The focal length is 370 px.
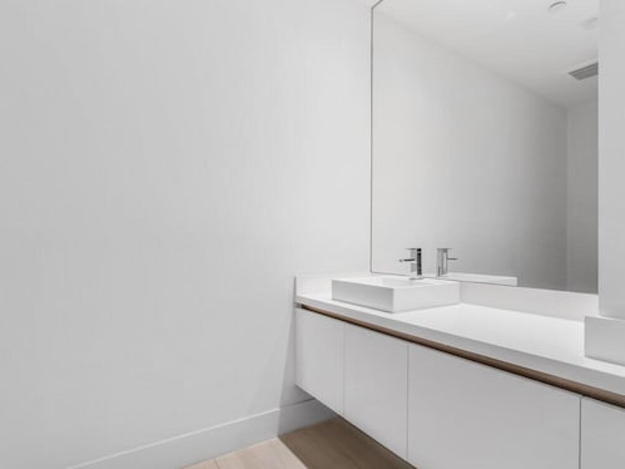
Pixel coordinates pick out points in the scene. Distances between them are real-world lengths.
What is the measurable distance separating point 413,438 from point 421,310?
466 millimetres

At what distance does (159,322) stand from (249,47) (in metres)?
1.29

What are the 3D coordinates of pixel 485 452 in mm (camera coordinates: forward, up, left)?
(932, -576, -460)

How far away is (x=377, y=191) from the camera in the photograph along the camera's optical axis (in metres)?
2.06

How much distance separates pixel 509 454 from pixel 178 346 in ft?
4.13

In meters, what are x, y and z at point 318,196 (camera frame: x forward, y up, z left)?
(1.92, 0.20, -0.04)

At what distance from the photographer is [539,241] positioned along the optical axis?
1.30m

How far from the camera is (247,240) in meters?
1.73

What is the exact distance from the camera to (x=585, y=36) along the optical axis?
1165 mm

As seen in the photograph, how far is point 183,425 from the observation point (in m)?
1.57

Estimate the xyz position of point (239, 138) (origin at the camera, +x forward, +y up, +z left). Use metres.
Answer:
(1.71, 0.43, 0.32)

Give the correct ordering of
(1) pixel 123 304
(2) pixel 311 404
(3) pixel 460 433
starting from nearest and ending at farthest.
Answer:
(3) pixel 460 433 → (1) pixel 123 304 → (2) pixel 311 404

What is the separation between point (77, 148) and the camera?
55.0 inches

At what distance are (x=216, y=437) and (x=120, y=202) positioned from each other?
1.07 meters

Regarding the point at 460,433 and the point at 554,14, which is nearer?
the point at 460,433

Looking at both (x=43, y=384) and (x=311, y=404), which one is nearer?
(x=43, y=384)

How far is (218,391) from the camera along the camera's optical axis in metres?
1.65

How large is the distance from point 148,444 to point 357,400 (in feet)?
2.83

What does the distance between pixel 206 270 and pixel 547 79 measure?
153 cm

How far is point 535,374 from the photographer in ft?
2.76

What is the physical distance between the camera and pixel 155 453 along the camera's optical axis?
150 centimetres

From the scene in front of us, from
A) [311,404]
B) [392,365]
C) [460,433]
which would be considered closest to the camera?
[460,433]
